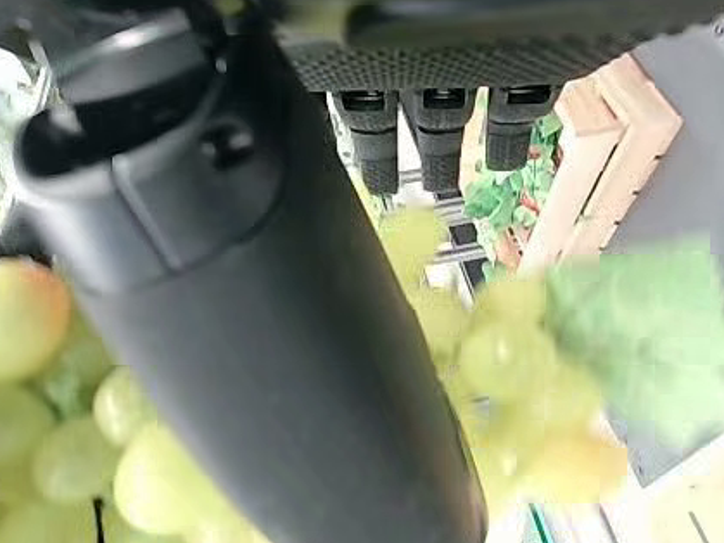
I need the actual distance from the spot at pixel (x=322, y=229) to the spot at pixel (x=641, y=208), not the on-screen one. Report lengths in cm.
I'd say 76.8 cm.
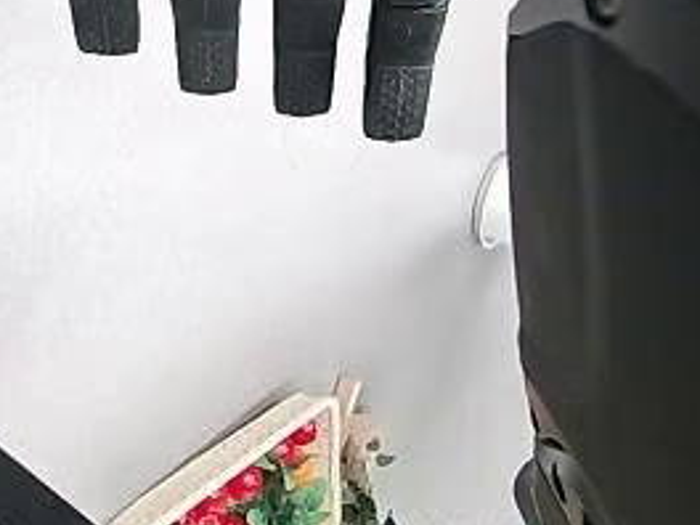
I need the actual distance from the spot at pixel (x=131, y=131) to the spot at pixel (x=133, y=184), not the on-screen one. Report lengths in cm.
I'd say 6.3 cm.
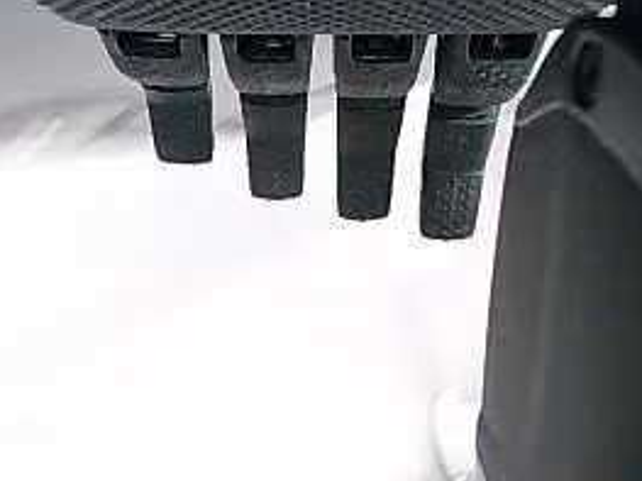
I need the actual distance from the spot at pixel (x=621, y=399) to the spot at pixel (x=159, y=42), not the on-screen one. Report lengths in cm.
I'd say 7.3 cm.
